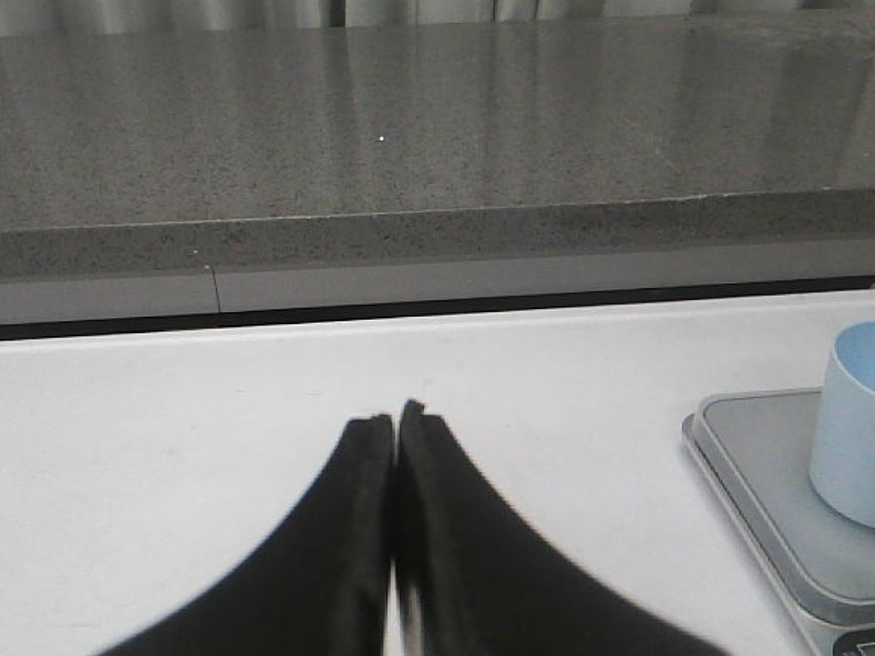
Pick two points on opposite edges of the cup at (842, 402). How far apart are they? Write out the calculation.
Actual span ~ 9.2 cm
Opposite edges: (842, 331), (842, 513)
Span in the image = 513 - 331 = 182 px
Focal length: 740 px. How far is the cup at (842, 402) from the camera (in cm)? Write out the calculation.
Depth = focal length * actual span / span in the image = 740 * 9.2 / 182 = 37.4 cm
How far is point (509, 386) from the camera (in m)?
0.526
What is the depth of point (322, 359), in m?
0.558
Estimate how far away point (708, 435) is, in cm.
43.1
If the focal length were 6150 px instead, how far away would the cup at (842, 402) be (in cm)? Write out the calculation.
Depth = focal length * actual span / span in the image = 6150 * 9.2 / 182 = 310.9 cm
